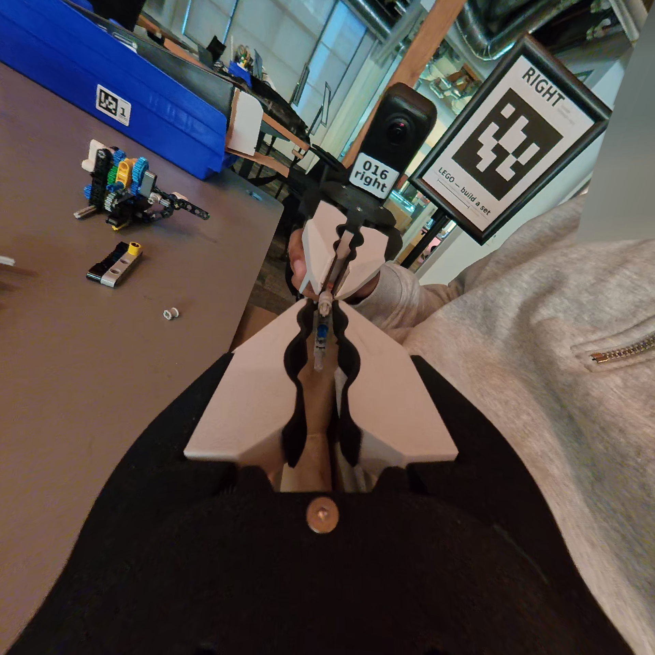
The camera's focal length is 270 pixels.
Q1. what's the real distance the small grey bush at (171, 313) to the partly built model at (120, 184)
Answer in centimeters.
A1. about 12.5 centimeters

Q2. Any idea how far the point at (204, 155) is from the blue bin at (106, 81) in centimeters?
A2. about 13.3 centimeters

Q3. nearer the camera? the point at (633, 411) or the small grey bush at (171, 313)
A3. the point at (633, 411)

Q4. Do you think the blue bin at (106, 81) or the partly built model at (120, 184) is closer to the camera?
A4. the partly built model

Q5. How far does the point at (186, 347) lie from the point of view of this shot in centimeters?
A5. about 19.7 centimeters

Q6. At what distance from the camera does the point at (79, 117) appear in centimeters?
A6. about 36.4 centimeters

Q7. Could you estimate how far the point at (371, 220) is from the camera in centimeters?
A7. about 23.2 centimeters

